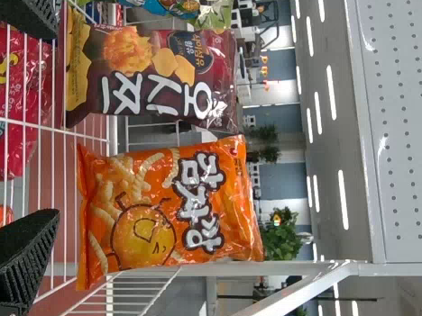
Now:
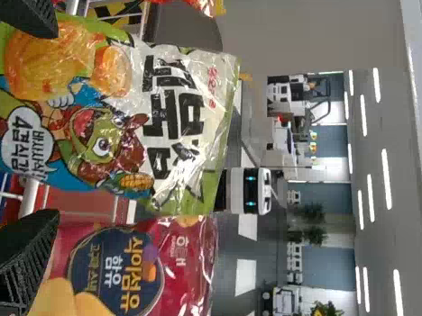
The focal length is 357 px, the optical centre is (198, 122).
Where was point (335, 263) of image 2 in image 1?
[289, 176]
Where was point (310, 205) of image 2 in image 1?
[264, 127]
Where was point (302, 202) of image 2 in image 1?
[257, 124]
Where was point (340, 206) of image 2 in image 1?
[291, 125]
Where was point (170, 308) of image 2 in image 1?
[218, 70]
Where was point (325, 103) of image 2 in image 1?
[274, 28]
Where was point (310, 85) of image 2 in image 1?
[259, 10]
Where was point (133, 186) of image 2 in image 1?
[189, 8]
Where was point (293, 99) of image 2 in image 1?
[243, 25]
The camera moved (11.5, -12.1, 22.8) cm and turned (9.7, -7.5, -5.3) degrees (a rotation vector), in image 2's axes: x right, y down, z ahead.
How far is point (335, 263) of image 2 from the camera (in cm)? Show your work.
In image 1: (289, 176)
Lens distortion: small
With the camera's turn undone = (289, 176) rotated by (-9.7, 7.5, 5.3) degrees = (337, 255)
Shift in y = 255 - 263 = -8 px, too small to triangulate
Depth ≈ 643.2 cm
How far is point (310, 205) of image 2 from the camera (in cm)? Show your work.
In image 1: (264, 127)
Lens distortion: small
With the camera's turn undone = (264, 127) rotated by (-9.7, 7.5, 5.3) degrees = (312, 198)
Shift in y = 198 - 205 = -7 px, too small to triangulate
Depth ≈ 702.7 cm
